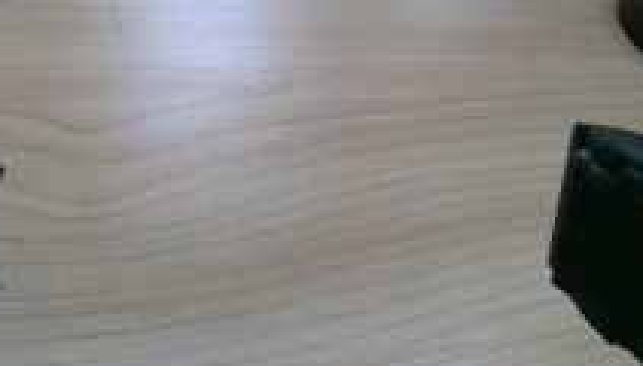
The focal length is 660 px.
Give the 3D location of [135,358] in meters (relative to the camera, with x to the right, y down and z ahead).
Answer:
(-0.037, 0.035, 0.130)

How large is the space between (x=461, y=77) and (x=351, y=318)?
112 millimetres

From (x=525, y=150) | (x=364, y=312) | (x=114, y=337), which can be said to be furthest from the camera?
(x=525, y=150)

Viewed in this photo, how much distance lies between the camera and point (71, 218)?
0.488ft

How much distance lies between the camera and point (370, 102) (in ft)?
0.69

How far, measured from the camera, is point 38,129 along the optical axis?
0.542 ft

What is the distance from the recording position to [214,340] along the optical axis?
138 millimetres

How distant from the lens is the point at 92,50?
19.4cm

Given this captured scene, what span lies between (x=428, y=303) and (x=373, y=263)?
1.5 centimetres

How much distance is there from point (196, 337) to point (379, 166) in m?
0.08

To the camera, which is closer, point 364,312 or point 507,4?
point 364,312

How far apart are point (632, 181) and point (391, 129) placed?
0.12 meters

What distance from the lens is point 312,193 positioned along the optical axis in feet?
0.57

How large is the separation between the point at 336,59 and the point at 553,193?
77mm

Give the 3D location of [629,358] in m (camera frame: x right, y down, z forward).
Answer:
(0.068, 0.039, 0.165)

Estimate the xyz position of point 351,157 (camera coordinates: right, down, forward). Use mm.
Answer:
(8, -7, 190)

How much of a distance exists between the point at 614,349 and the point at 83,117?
0.463 ft

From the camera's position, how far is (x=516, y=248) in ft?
0.59

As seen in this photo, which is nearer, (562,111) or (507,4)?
(562,111)

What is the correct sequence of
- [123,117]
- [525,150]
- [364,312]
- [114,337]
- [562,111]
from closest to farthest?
[114,337], [364,312], [123,117], [525,150], [562,111]

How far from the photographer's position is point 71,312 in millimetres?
132

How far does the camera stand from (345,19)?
24.2 cm

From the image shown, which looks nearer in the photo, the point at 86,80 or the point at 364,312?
the point at 364,312
